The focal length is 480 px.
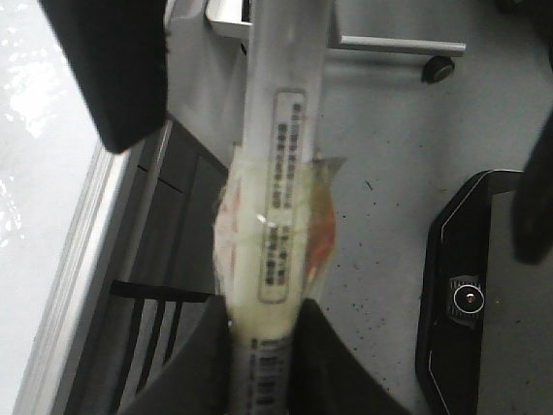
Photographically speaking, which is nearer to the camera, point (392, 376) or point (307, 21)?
point (307, 21)

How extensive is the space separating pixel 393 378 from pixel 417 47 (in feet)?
2.37

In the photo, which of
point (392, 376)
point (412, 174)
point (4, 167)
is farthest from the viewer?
point (412, 174)

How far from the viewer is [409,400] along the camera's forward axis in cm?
95.3

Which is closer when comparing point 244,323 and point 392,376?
point 244,323

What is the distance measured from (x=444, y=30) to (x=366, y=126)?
0.29 metres

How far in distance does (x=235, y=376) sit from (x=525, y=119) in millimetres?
1104

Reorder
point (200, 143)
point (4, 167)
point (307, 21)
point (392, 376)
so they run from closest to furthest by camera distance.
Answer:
point (307, 21) → point (4, 167) → point (200, 143) → point (392, 376)

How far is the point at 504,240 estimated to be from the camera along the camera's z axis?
0.78m

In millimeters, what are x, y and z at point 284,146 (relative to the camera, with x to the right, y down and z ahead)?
(2, -11, 89)

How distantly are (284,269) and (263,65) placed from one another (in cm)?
4.0

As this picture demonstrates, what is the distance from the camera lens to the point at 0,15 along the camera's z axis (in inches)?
9.87

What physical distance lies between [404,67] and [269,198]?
113.1 centimetres

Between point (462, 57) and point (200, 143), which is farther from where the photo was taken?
point (462, 57)

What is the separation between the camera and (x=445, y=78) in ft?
3.61

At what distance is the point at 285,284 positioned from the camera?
0.10 metres

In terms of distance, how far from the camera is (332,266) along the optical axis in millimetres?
1047

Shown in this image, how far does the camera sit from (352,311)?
39.96 inches

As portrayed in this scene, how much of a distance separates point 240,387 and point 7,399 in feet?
0.69

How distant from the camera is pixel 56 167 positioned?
0.27m

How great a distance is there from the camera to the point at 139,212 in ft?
1.29

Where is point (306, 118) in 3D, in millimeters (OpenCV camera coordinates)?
(5, -17, 89)

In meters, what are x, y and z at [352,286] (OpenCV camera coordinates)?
(0.162, 0.168, 1.027)
